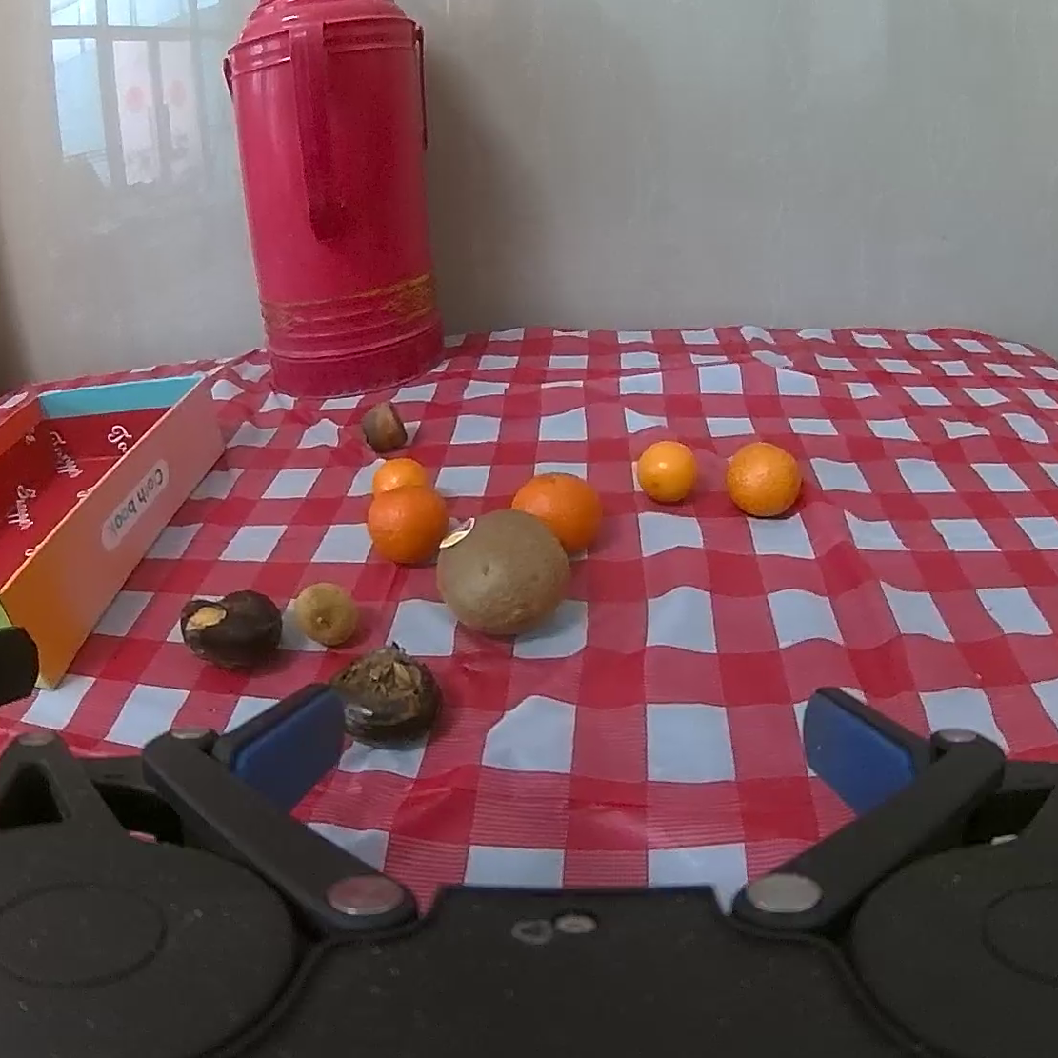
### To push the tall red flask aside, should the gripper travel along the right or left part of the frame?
left

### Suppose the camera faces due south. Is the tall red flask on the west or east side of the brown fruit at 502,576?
east

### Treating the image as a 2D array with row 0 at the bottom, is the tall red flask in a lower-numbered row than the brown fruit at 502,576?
no

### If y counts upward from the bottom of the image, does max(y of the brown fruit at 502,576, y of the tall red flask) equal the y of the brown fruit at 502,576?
no

